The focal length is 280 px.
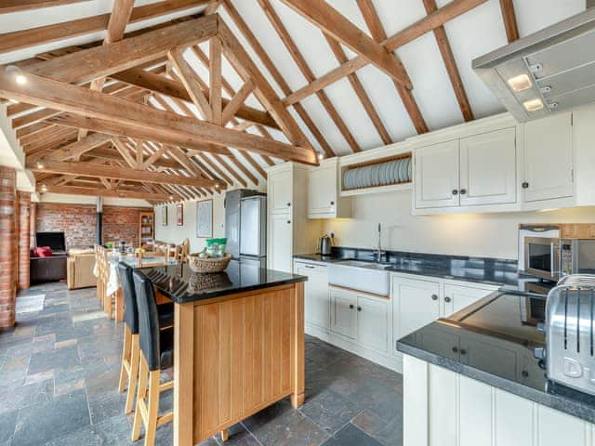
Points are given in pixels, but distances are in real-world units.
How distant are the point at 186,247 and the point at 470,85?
5506mm

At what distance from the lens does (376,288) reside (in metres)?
2.86

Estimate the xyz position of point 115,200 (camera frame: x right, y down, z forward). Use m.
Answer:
(-6.76, -0.85, 10.55)

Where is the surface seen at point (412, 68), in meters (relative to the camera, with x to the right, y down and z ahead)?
(1.06, -1.43, 2.62)

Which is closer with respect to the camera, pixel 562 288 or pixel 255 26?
pixel 562 288

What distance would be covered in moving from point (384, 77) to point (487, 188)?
144 centimetres

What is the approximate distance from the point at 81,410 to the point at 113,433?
0.45 m

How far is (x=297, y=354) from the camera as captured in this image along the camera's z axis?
218 cm

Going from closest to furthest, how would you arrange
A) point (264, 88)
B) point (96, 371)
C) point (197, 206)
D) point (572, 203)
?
point (572, 203), point (96, 371), point (264, 88), point (197, 206)

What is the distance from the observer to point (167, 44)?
2844 millimetres

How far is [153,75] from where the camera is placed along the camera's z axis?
3252mm

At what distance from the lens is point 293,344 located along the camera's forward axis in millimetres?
2168

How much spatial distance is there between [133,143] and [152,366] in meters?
7.16

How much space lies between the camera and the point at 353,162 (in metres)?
3.54

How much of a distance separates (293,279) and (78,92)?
2.31 meters

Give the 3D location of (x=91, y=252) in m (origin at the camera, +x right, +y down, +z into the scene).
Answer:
(-4.87, 0.69, 6.70)

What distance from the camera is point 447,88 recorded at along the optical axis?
8.55ft

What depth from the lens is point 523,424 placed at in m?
0.77

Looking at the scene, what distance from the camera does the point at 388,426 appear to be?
6.43 feet

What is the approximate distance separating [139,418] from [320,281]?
7.04ft

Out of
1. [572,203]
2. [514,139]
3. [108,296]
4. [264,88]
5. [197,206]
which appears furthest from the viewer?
[197,206]

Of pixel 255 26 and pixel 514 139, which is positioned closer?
pixel 514 139

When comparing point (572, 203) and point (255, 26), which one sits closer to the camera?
point (572, 203)
